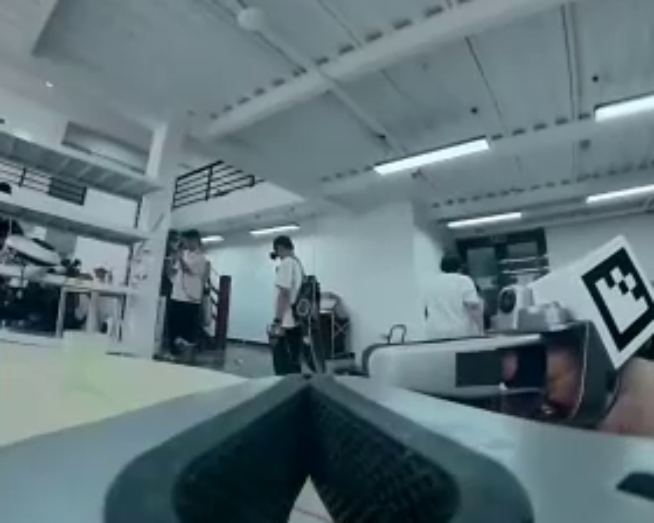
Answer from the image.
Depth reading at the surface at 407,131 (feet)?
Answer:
11.8 feet.
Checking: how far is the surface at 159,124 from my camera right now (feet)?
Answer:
9.8 feet.
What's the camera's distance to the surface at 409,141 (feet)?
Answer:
12.5 feet.
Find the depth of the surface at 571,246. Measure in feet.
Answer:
16.3 feet.
